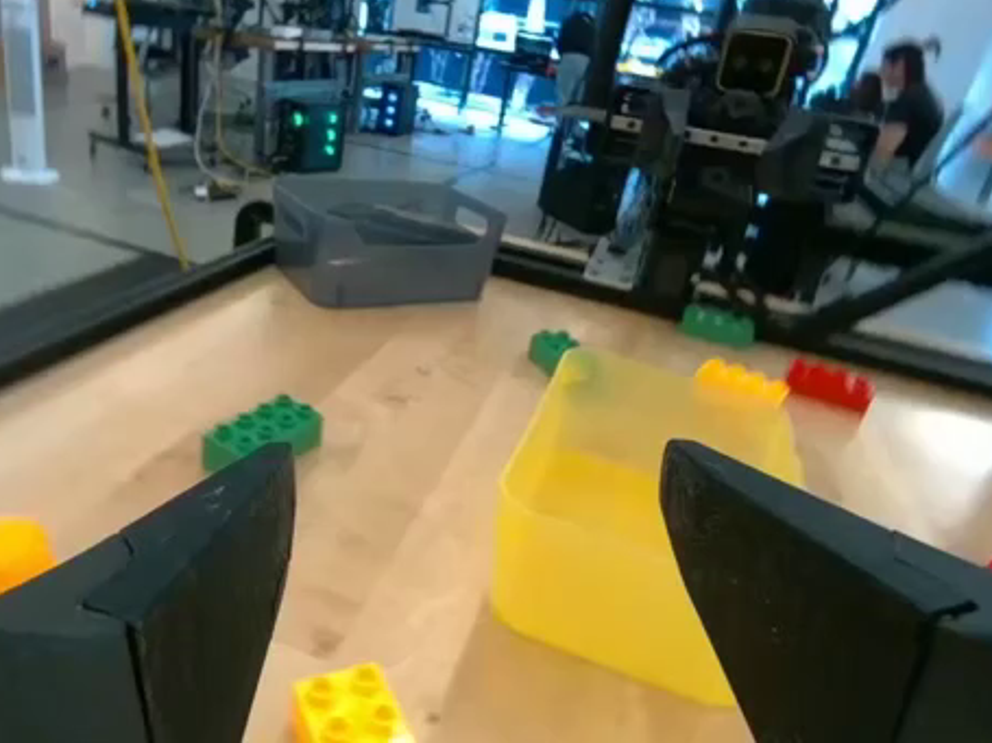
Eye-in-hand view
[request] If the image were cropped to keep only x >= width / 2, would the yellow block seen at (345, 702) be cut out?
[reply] Yes
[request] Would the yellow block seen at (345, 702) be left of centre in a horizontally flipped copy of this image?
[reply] No
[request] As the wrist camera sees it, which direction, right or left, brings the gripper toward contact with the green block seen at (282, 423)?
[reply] Left
